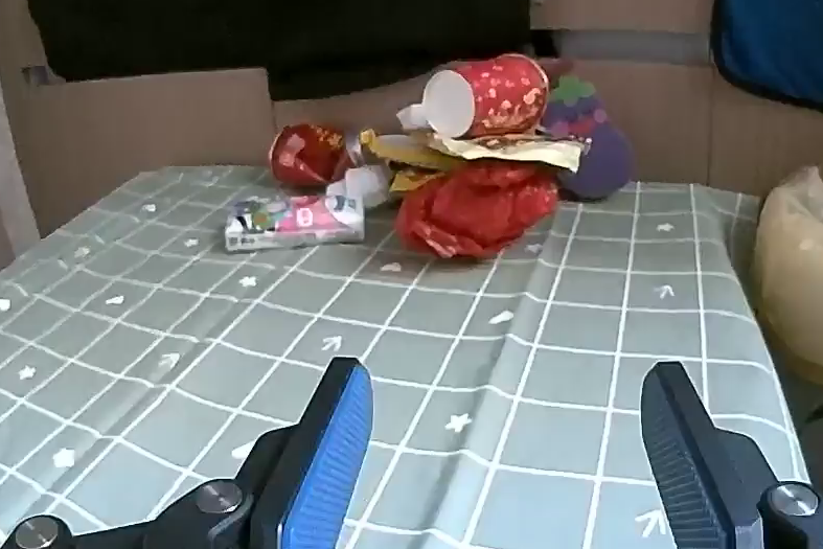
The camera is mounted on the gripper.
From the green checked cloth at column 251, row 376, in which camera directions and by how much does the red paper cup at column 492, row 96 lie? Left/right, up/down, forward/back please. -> 13.4 centimeters right, 17.5 centimeters up and 13.3 centimeters forward.
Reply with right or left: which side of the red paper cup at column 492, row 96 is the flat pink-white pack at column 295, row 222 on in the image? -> Left.
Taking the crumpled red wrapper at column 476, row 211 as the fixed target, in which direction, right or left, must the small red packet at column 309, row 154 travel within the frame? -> Right.
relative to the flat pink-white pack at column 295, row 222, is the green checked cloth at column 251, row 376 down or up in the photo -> Down.
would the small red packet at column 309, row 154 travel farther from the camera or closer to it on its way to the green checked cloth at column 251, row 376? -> Closer.
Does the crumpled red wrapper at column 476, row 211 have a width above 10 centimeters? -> No.
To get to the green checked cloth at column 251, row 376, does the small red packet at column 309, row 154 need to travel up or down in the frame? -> Down.
